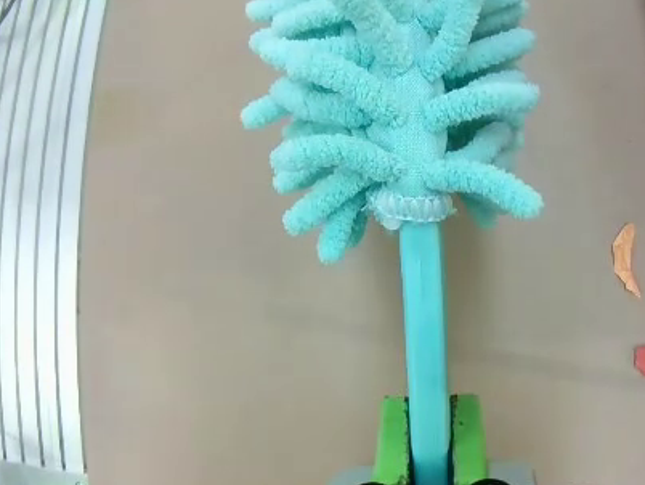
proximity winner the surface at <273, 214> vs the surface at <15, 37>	The surface at <273, 214>
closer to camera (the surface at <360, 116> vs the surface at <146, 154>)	The surface at <360, 116>
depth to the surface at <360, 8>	11.4 cm
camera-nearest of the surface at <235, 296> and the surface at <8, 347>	The surface at <235, 296>
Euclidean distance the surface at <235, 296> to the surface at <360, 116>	26.6 cm
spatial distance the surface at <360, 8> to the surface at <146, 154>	32.0 cm
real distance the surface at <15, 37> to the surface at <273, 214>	49.9 cm
